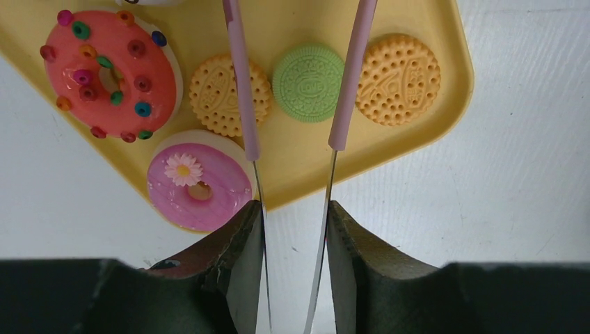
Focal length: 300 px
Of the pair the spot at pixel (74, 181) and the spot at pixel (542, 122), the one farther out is the spot at pixel (74, 181).
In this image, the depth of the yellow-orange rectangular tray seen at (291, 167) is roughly 8.3 inches.
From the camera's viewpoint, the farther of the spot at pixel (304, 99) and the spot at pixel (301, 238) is the spot at pixel (301, 238).
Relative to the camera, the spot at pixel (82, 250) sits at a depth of 10.5 inches.
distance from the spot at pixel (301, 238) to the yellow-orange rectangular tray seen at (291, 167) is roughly 2.8 inches
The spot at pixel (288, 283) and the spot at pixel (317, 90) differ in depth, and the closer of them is the spot at pixel (317, 90).
